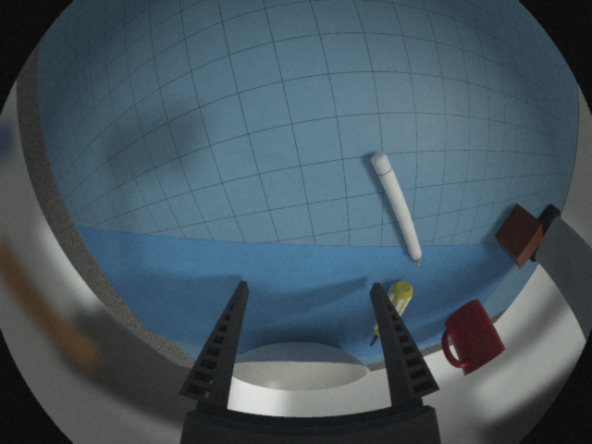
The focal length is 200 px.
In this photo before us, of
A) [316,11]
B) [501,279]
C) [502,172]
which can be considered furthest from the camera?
[501,279]

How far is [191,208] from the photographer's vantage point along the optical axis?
11.7 cm

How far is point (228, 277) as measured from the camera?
0.149m

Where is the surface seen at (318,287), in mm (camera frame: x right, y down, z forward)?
(18, 53, 152)

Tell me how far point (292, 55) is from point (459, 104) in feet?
0.335

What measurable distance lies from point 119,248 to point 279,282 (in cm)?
16.9

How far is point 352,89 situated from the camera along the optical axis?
8.0 cm

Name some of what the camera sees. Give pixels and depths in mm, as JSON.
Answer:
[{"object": "block", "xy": [511, 231], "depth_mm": 104}, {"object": "bowl", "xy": [299, 372], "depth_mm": 255}, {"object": "mug", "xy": [471, 338], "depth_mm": 147}, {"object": "screwdriver", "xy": [398, 300], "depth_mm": 136}, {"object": "pen", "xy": [397, 203], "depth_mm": 102}]

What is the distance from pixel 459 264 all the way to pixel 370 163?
146 millimetres

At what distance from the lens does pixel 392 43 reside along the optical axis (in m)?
0.062

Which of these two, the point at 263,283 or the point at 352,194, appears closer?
the point at 352,194

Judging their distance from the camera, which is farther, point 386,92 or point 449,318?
point 449,318

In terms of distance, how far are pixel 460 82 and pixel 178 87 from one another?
166mm

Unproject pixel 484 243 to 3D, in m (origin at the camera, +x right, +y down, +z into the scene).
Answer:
(0.187, 0.022, 0.129)

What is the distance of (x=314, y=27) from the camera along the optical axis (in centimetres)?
6.2

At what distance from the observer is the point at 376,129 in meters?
0.090

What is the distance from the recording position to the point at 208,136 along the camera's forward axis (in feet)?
0.306

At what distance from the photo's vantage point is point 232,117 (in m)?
0.088
